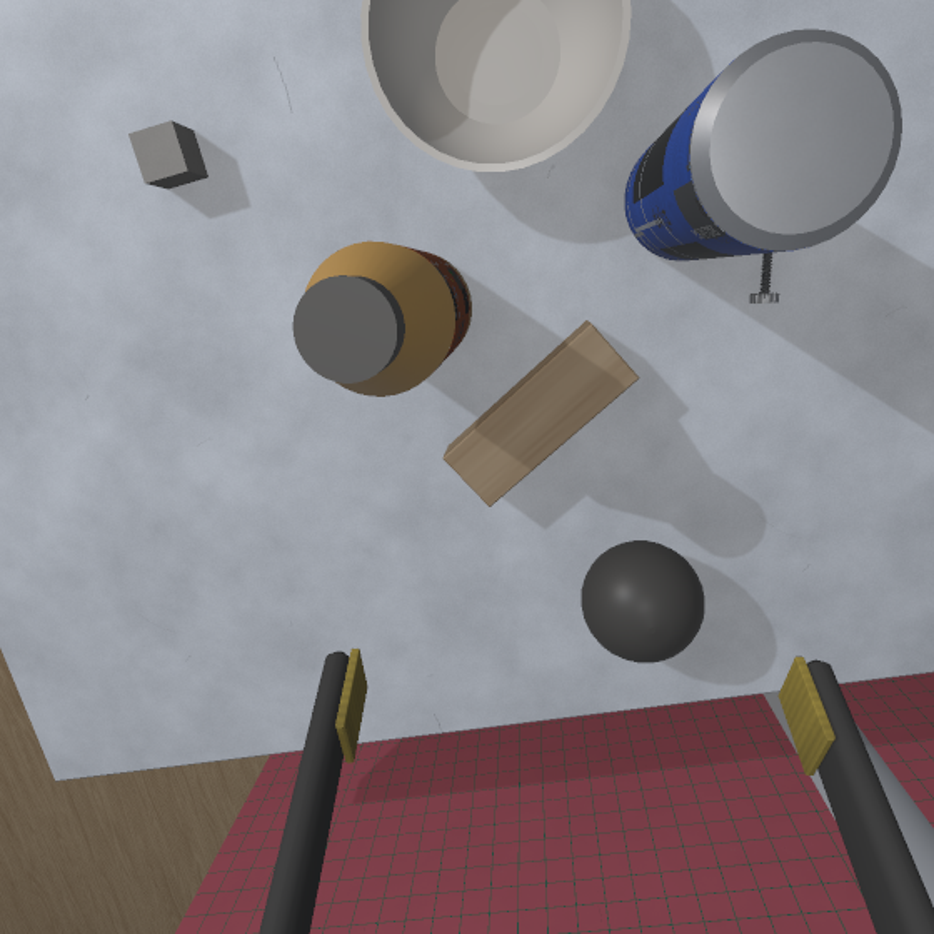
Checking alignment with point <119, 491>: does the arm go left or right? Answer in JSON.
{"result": "left"}
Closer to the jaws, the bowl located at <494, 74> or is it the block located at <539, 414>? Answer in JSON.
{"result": "block"}
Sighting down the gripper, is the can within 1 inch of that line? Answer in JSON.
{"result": false}
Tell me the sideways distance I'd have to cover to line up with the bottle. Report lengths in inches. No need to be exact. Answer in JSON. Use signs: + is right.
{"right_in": -2}
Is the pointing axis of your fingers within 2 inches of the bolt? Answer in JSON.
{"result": false}
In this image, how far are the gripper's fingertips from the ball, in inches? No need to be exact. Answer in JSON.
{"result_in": 7}
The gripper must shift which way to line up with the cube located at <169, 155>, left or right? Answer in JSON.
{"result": "left"}
